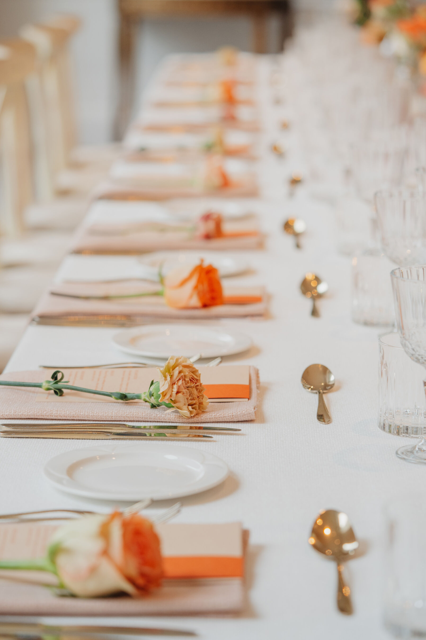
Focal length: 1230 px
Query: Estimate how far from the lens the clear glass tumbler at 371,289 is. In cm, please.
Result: roughly 137 centimeters
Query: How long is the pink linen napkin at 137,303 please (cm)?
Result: roughly 26 centimeters
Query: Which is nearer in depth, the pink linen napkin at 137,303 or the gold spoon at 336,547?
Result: the gold spoon
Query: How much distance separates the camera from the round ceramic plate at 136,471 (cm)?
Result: roughly 103 centimeters
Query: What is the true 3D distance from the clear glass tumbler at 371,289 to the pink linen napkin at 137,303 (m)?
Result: roughly 0.27 meters
